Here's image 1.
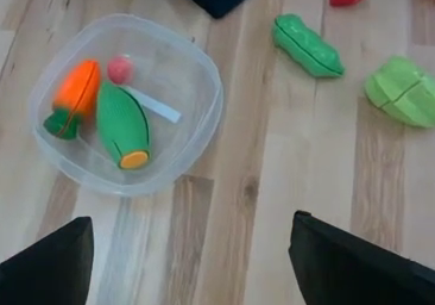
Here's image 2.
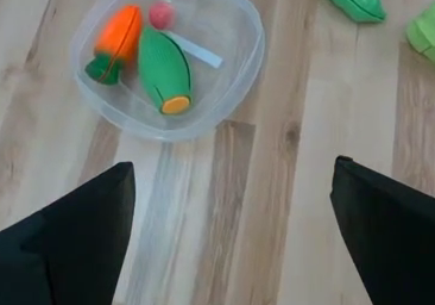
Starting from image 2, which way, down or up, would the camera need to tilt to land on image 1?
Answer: up
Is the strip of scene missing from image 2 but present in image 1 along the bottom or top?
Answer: top
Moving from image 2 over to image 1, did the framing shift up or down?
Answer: up
